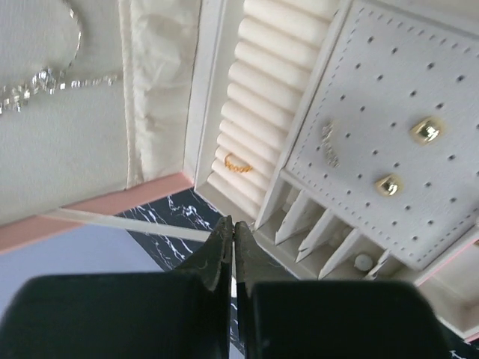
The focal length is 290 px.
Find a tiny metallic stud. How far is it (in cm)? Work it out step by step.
Position in the image: (388, 186)
Endpoints: (378, 191), (400, 180)
Size in pixels = √((400 − 378)² + (191 − 180)²) = 25 px
True size ≈ 1.3 cm
Depth = focal length × true size / size in pixels = 290 × 1.3 / 25 = 15.1 cm
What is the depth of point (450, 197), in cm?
13.2
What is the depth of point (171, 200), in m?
0.469
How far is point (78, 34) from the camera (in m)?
0.148
